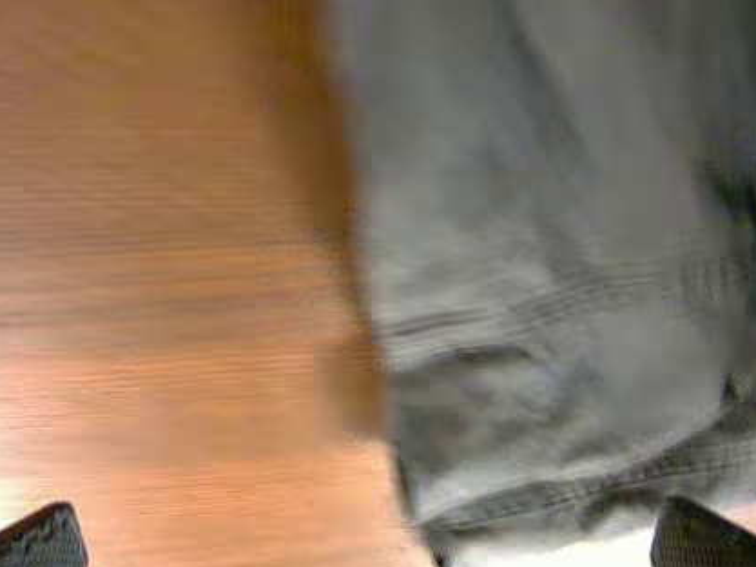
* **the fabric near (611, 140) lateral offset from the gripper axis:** Right 85 millimeters
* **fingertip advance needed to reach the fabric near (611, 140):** 144 millimeters
